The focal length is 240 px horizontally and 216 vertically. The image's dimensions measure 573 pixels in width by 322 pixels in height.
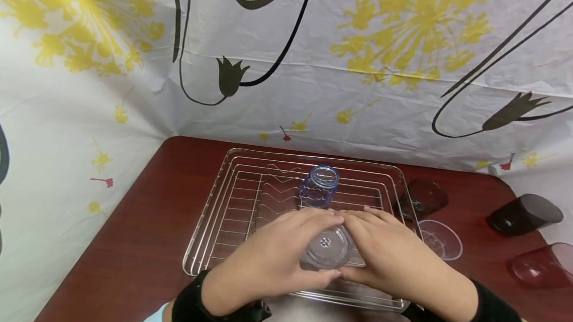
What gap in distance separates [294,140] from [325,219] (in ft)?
1.33

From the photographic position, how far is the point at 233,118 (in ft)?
2.05

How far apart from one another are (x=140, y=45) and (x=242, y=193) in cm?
42.3

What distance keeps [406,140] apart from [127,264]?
0.70 meters

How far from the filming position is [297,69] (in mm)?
483

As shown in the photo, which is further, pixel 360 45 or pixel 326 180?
pixel 326 180

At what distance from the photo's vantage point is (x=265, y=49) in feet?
1.50

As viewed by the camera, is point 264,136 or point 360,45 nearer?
point 360,45

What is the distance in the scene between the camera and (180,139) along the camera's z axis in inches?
29.86

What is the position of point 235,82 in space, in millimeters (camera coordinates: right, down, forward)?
(-117, -198, 525)

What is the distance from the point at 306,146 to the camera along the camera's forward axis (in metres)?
0.68

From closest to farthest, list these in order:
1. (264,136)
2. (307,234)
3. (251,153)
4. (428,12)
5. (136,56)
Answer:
(307,234), (428,12), (136,56), (251,153), (264,136)

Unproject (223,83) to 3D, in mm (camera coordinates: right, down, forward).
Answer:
(-145, -196, 528)

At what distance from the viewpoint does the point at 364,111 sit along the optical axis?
557 millimetres

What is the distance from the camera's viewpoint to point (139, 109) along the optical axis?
552 mm

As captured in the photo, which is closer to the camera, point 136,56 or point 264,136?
point 136,56

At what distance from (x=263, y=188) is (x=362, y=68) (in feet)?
1.22

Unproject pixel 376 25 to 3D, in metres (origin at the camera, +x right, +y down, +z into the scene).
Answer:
(0.152, -0.258, 0.407)

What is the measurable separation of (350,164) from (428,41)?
31.5 cm

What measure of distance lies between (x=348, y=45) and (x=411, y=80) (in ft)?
0.51

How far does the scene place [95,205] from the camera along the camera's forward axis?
477 millimetres

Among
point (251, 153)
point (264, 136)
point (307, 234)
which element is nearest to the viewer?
point (307, 234)

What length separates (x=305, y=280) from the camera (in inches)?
10.68
